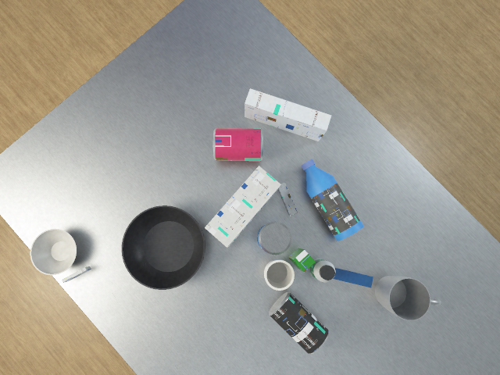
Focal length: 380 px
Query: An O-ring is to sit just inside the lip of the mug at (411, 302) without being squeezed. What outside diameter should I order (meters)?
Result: 0.08 m
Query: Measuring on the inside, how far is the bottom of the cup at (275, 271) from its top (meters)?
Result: 0.06 m
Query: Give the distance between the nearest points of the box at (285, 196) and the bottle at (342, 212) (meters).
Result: 0.04 m
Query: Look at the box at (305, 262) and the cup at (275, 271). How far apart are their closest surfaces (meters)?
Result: 0.01 m
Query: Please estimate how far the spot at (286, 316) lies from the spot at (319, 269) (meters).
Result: 0.12 m
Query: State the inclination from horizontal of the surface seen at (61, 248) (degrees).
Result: 0 degrees
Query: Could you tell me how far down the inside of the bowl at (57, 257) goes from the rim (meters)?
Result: 0.03 m
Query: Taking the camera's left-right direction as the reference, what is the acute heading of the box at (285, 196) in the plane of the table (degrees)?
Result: 67 degrees
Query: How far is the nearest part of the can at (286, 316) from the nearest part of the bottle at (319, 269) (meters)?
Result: 0.06 m
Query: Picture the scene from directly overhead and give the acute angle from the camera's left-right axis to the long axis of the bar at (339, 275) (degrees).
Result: 13 degrees
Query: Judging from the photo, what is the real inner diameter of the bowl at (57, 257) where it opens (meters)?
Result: 0.10 m
